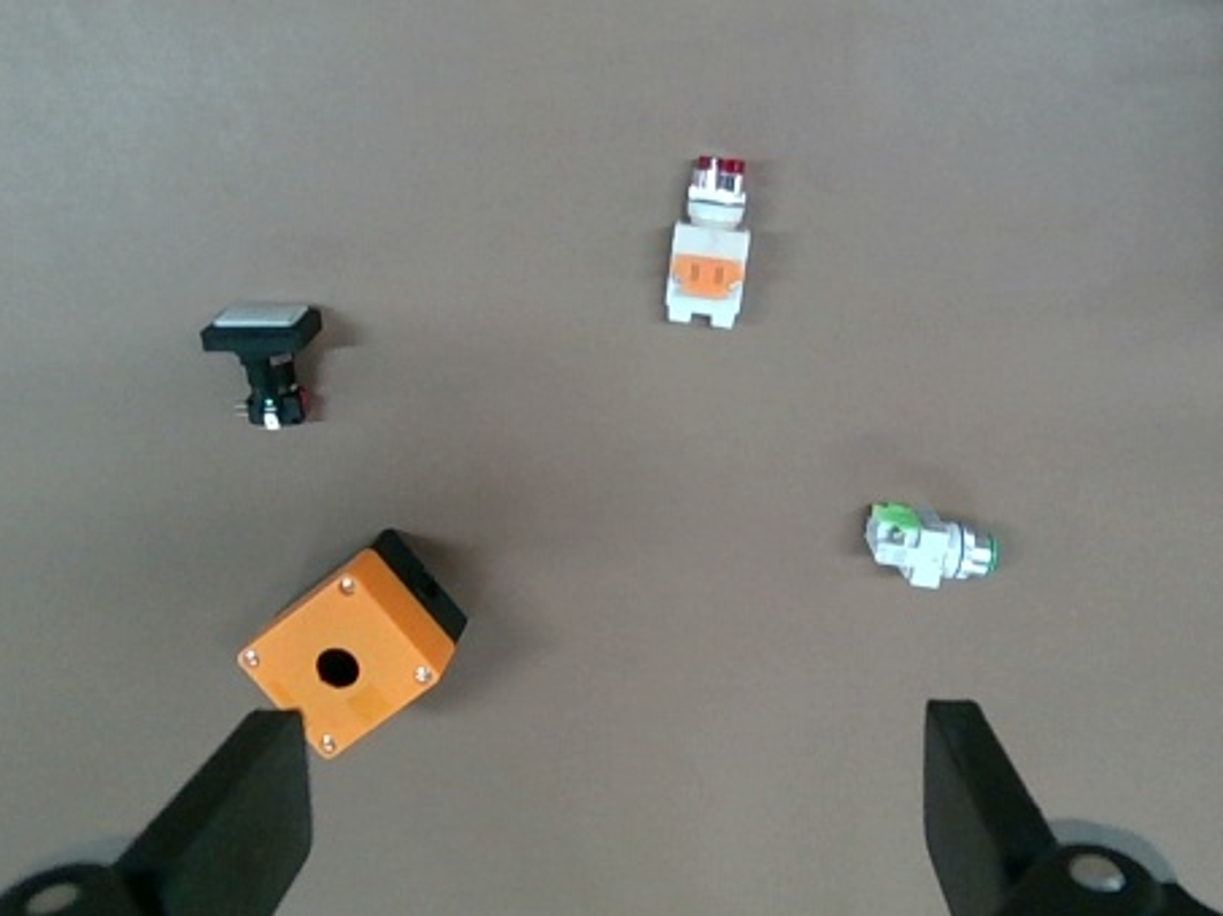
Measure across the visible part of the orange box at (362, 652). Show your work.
True size ≈ 7.2 cm
Endpoints: (313, 592), (405, 705)
Size in the image = √((405 - 313)² + (705 - 592)²) = 146 px
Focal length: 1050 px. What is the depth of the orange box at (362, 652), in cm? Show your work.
Depth = focal length × true size / size in the image = 1050 × 7.2 / 146 = 51.8 cm
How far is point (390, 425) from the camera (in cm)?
56.0
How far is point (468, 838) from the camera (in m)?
0.606
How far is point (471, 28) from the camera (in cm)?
51.9
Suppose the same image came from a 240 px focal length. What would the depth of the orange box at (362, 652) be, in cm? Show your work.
Depth = focal length × true size / size in the image = 240 × 7.2 / 146 = 11.8 cm
